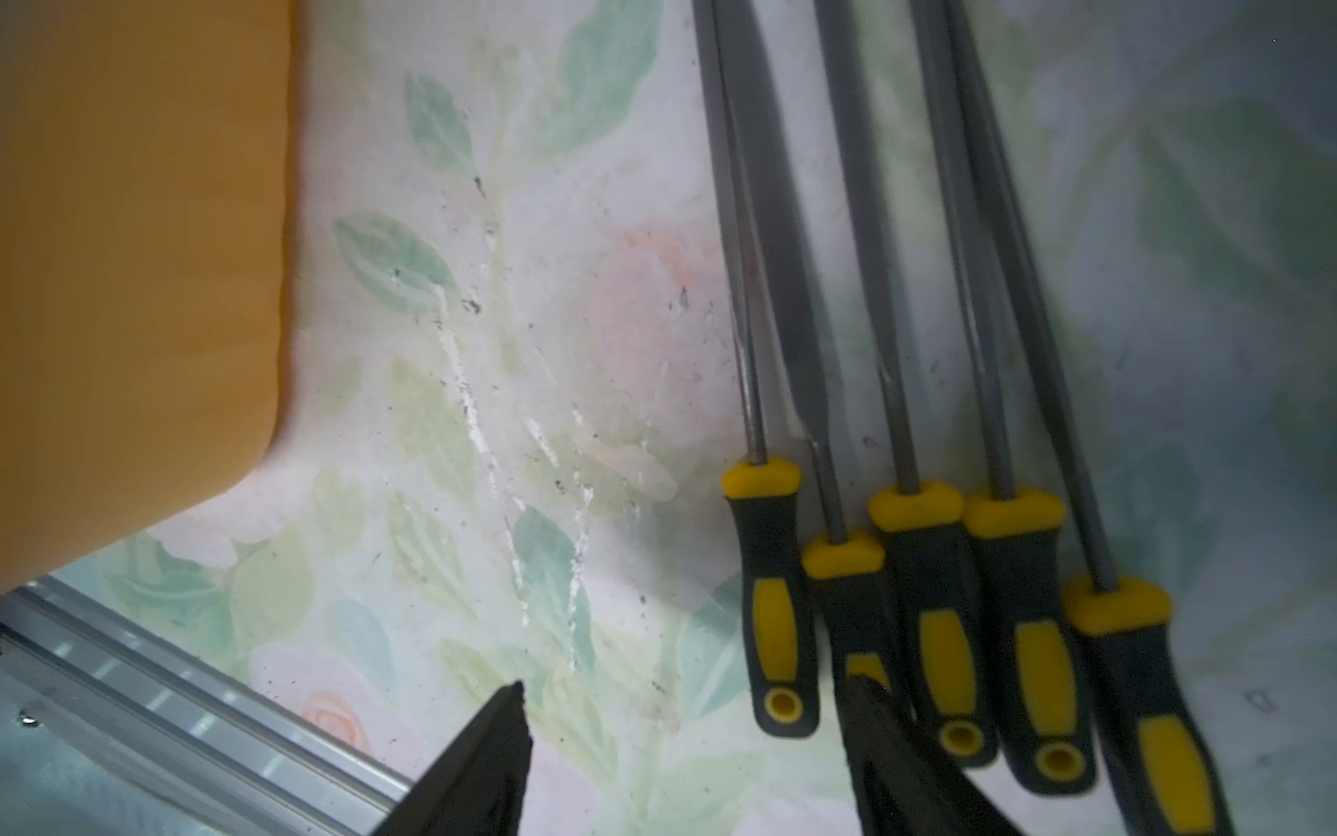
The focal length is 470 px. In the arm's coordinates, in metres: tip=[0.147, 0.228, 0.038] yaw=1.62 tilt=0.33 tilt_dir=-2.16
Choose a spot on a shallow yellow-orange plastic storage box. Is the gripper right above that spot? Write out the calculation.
Shallow yellow-orange plastic storage box: pixel (141, 88)
Where the gripper would land: (700, 609)
Error right in the picture ~ -0.094 m
Error up in the picture ~ 0.105 m
Picture right, in the arm's axes = (cos(yaw), sin(yaw)) = (cos(1.62), sin(1.62)) = (-0.049, 0.999)
Picture up, in the arm's axes = (-sin(yaw), cos(yaw)) = (-0.999, -0.049)
Move = error right * picture right + error up * picture up = -0.094 * (-0.049, 0.999) + 0.105 * (-0.999, -0.049) = (-0.100, -0.099) m
New position = tip + move = (0.147, 0.228) + (-0.100, -0.099) = (0.047, 0.129) m
Length of the move = sqrt((-0.100)**2 + (-0.099)**2) = 0.141 m
Lined up (within 0.02 m)? 0.141 >= 0.02, so no
